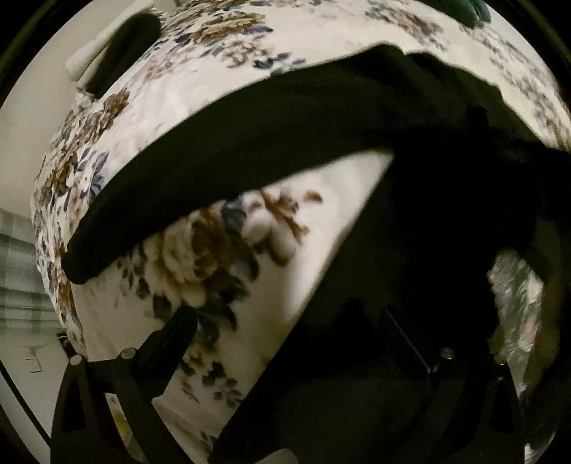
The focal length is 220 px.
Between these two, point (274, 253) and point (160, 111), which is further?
point (160, 111)

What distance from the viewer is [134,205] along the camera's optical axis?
0.170 meters

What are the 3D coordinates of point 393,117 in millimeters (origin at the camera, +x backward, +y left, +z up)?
(-154, -96, 112)

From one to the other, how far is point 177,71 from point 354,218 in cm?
35.0

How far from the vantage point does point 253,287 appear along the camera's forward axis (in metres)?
0.155

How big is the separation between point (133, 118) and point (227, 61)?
162 millimetres

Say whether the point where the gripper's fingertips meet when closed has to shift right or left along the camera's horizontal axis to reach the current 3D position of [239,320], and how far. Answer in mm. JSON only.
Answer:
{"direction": "left", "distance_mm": 34}

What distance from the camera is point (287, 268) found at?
155mm

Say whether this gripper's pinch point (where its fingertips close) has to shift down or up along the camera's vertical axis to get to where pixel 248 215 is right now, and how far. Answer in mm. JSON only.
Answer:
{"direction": "up", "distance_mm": 56}

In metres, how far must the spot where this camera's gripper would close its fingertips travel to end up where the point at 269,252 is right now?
0.041

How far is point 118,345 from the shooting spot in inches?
6.42

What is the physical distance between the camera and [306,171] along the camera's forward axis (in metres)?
0.168

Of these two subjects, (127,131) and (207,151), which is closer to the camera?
(207,151)

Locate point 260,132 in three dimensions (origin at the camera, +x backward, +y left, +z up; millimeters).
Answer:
(-161, 21, 91)

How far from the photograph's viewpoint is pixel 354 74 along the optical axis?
0.163 meters

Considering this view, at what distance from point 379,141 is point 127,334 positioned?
0.984 feet

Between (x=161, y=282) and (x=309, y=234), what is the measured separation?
132 millimetres

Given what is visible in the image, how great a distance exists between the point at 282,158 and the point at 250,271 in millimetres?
92

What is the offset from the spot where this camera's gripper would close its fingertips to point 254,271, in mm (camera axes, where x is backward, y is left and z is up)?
(-27, 23, 14)

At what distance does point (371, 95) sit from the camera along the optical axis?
6.09 inches

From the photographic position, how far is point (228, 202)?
0.170m

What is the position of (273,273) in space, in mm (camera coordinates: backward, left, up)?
(-155, 9, -22)

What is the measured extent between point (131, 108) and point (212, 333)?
1.153 ft

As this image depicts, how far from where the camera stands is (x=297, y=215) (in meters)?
0.162
